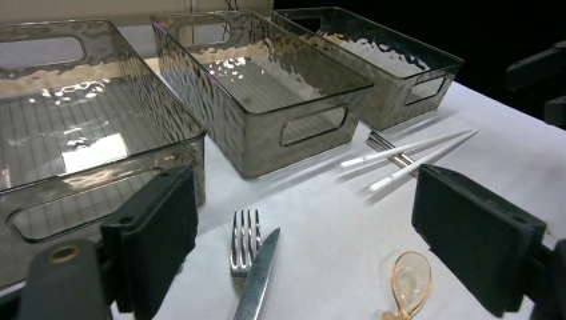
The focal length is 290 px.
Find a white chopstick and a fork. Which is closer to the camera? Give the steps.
White chopstick: pixel (399, 174), depth ≈ 31.8 cm
Fork: pixel (246, 235), depth ≈ 23.2 cm
Comparison: 23.2 < 31.8
Answer: fork
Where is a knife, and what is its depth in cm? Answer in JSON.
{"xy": [258, 276], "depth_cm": 20.4}
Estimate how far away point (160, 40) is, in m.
0.365
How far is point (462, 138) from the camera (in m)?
0.392
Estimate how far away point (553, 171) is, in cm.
36.2
